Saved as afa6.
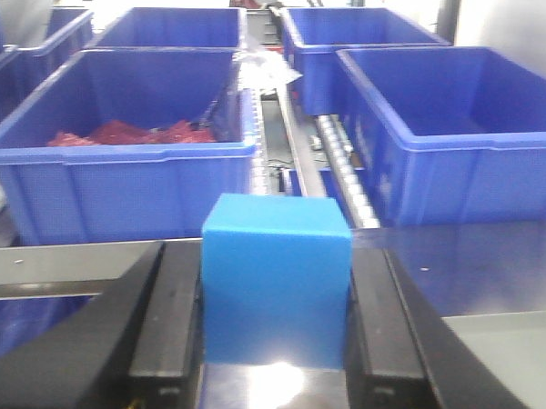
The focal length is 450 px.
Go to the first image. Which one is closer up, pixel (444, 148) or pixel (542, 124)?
pixel (444, 148)
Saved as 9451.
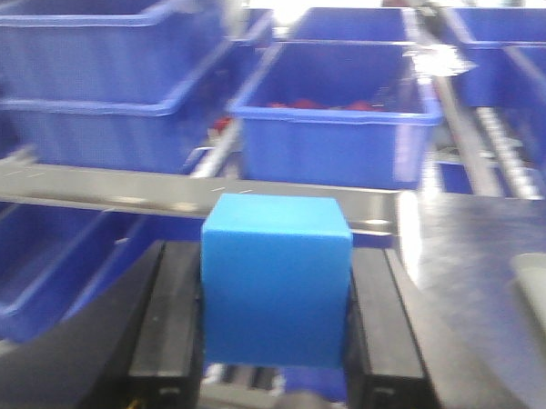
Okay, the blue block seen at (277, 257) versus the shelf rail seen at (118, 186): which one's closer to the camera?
the blue block
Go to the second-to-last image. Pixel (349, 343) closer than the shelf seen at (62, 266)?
yes
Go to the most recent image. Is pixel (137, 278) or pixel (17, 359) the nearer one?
pixel (17, 359)
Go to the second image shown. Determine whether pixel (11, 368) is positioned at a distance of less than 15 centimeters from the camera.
yes
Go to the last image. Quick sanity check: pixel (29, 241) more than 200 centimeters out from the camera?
no
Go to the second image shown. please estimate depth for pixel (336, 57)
around 115.5 centimeters
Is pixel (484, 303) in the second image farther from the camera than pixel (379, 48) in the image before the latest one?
no
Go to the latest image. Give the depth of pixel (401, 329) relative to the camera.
around 8.9 centimeters
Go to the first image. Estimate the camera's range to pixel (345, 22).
around 128.5 centimeters
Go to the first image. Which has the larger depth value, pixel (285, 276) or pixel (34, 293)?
pixel (34, 293)
